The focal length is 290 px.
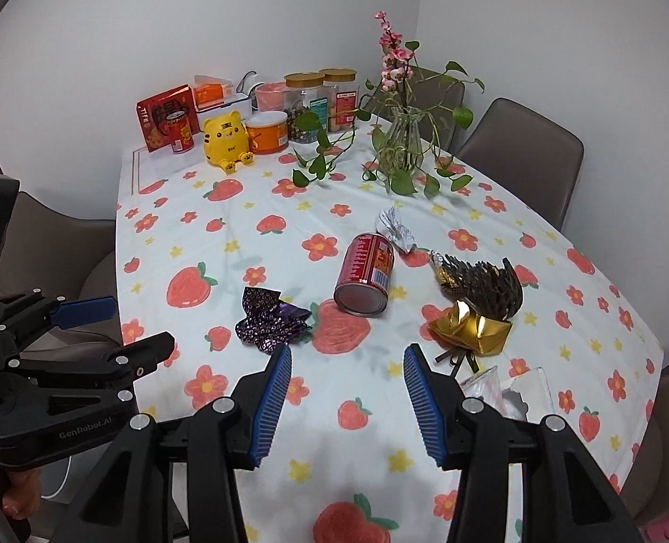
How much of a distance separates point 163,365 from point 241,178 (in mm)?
415

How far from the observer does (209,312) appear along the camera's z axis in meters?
0.364

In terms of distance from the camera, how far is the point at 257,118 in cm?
61.8

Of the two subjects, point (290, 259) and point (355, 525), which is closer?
point (355, 525)

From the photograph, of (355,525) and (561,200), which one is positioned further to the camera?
(561,200)

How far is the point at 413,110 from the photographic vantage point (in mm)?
490

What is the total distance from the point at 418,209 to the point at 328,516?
1.610 feet

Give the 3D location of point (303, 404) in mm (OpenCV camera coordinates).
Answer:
(-35, 144, 291)

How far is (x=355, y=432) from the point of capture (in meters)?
0.271

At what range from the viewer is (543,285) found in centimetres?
39.7

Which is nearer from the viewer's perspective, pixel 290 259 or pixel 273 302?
pixel 273 302

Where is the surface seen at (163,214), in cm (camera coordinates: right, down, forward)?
(-34.6, -11.7, 50.6)

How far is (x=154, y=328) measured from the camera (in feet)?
1.127

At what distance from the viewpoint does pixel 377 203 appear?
516 mm

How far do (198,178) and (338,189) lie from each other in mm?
328

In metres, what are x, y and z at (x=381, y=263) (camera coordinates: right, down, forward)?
(0.056, -0.010, 0.344)

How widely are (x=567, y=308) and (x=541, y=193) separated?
62.6 centimetres

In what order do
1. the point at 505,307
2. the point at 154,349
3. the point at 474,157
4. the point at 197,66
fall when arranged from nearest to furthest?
the point at 154,349
the point at 505,307
the point at 197,66
the point at 474,157

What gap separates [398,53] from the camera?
45.4cm

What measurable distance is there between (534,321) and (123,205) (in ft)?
2.778

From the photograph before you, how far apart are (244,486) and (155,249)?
0.403 meters

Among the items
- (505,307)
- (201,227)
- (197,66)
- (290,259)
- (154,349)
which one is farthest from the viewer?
(197,66)

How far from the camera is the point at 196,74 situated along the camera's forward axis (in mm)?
662
